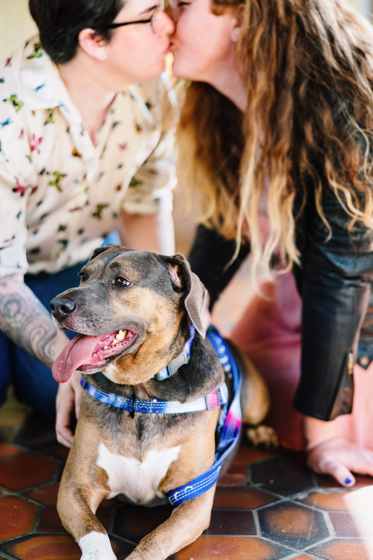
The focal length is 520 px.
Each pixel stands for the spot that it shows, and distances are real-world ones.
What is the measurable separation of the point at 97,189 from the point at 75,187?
0.18 meters

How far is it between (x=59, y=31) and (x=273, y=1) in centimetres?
102

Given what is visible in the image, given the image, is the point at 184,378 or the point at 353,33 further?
the point at 353,33

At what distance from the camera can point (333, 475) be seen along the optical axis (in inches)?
98.1

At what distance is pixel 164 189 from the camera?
344 centimetres

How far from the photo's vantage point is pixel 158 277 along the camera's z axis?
2.00 meters

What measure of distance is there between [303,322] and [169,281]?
97cm

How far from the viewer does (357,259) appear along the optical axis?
2.50 metres

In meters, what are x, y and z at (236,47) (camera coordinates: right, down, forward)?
(0.25, -1.18, 2.65)

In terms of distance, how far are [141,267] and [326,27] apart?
4.88ft

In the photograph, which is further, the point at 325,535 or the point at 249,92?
the point at 249,92

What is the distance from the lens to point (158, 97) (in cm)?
312

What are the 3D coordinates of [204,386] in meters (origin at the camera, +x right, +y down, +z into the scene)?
(0.07, 0.42, 2.07)

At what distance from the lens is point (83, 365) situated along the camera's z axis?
5.98 feet

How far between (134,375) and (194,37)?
1.68 metres

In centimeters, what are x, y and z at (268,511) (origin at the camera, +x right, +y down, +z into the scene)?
(36, 101, 224)

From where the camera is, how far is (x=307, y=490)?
7.98 feet

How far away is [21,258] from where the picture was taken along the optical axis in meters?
2.58

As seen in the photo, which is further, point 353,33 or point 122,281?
point 353,33

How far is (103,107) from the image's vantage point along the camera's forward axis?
278cm

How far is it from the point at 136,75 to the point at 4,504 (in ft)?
6.82
